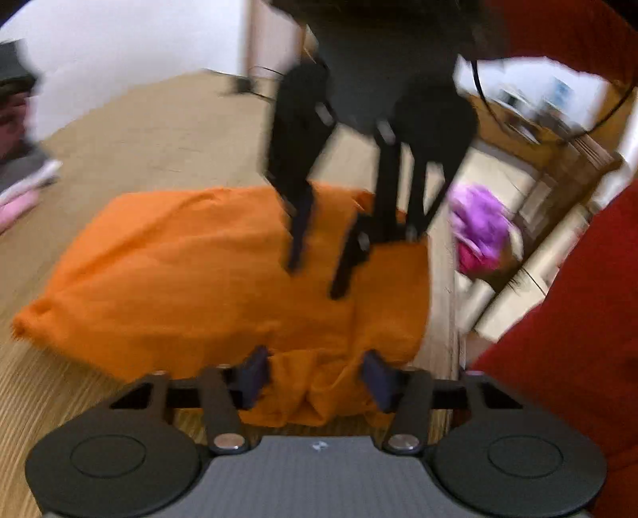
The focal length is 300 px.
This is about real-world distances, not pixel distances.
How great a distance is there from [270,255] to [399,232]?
0.094 metres

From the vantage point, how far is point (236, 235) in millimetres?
201

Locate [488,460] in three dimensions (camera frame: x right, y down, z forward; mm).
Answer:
(35, 38, 45)

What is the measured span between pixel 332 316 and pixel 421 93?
0.127 meters

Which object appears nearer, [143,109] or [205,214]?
[205,214]

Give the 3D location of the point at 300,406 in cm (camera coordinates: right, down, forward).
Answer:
(-0.9, 6.5, 14.0)

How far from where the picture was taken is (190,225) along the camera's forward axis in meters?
0.215

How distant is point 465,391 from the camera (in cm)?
8.0

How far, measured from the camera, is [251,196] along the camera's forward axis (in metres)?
0.242

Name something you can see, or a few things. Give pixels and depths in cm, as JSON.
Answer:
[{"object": "crumpled orange cloth garment", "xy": [223, 275], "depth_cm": 17.9}]

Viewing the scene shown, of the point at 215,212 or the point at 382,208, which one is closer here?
the point at 382,208

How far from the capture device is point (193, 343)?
0.481 ft

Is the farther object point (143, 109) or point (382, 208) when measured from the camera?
point (143, 109)

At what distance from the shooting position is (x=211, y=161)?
34.2 centimetres

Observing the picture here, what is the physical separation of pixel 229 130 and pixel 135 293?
0.354m

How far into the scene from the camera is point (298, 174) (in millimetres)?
148

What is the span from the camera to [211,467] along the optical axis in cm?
4.7

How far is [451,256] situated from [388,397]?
0.218 meters
